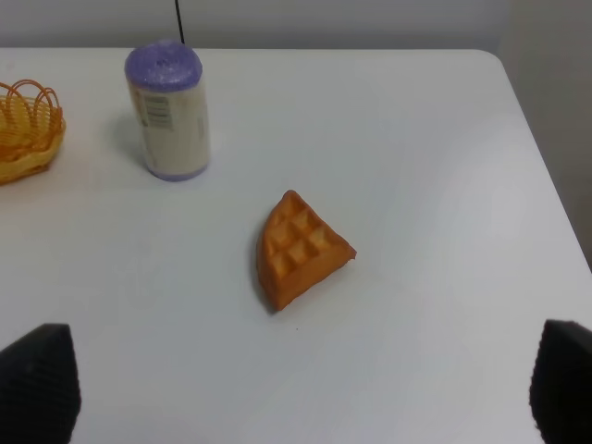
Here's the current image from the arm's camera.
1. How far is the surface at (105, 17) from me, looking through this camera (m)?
0.721 metres
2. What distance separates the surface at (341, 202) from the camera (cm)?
51.3 centimetres
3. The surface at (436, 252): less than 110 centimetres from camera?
Yes
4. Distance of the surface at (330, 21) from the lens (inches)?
28.2 inches
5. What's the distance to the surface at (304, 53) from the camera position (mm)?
678 millimetres
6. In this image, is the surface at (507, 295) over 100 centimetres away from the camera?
No
